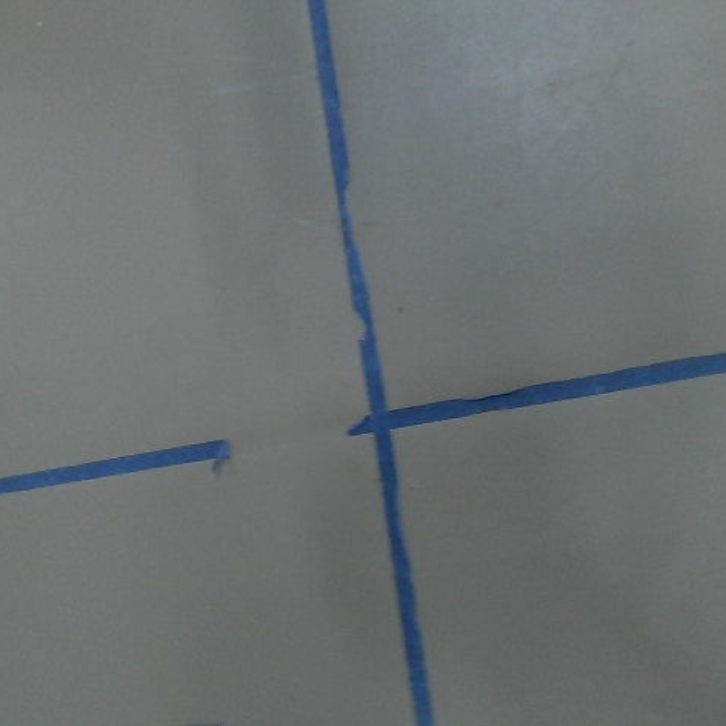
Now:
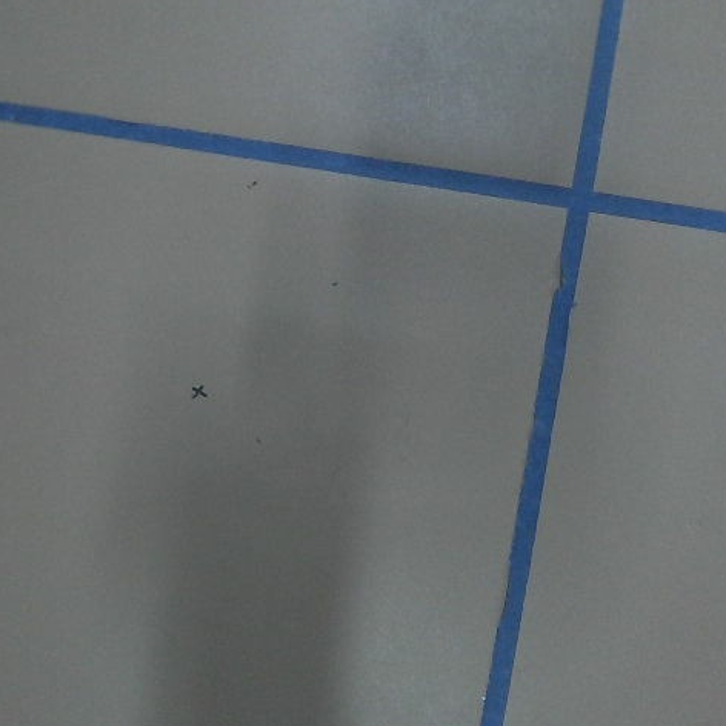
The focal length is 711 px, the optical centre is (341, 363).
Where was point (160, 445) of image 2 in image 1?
out of view
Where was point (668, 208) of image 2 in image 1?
out of view
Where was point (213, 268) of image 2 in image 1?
out of view
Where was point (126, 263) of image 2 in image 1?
out of view
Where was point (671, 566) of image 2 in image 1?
out of view
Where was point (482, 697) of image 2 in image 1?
out of view
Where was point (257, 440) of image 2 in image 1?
out of view
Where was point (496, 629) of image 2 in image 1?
out of view
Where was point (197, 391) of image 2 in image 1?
out of view
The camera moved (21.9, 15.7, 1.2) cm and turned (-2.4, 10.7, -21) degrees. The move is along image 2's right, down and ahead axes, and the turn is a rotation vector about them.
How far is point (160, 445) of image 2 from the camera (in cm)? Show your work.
In image 1: out of view, so can't triangulate
Depth ≈ 35.5 cm
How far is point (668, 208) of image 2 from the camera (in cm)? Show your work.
In image 1: out of view, so can't triangulate
Depth ≈ 34.8 cm
